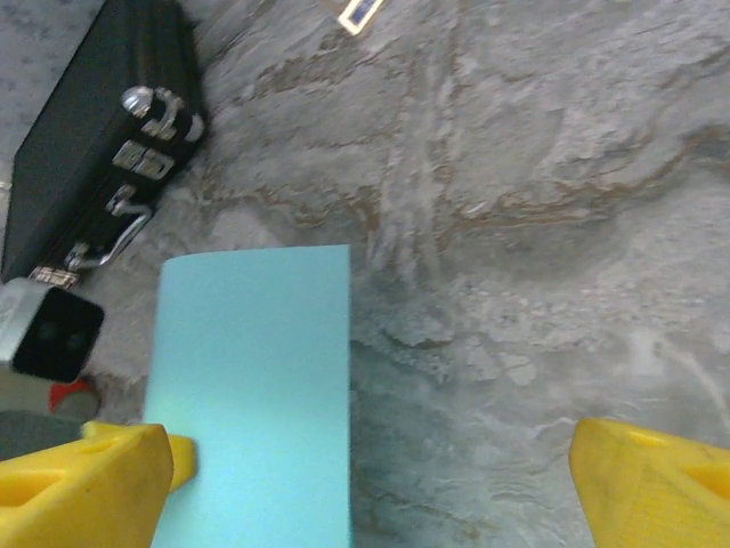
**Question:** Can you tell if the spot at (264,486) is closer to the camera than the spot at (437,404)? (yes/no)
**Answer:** yes

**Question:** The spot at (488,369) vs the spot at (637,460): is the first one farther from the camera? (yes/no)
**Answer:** yes

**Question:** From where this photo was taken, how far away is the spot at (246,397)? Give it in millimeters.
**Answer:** 183

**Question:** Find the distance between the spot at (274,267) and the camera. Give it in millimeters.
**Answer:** 206

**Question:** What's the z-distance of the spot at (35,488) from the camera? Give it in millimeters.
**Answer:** 71

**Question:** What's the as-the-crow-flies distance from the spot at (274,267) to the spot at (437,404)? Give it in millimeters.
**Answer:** 98

